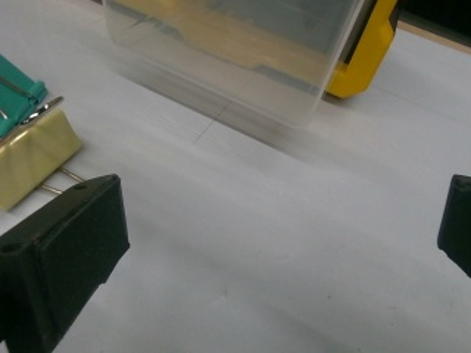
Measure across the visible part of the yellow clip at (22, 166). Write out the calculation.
Physical size ≈ 2.2 cm
Endpoints: (2, 138), (37, 187)
Size in the image = √((37 − 2)² + (187 − 138)²) = 60 px
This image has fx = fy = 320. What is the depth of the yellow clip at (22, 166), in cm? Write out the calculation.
Depth = focal length × physical size ÷ size in the image = 320 × 2.2 ÷ 60 = 11.7 cm
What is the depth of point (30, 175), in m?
0.125
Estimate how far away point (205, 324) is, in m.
0.111
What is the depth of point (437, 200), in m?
0.179
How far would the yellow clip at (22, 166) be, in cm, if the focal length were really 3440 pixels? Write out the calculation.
Depth = focal length × physical size ÷ size in the image = 3440 × 2.2 ÷ 60 = 126.1 cm
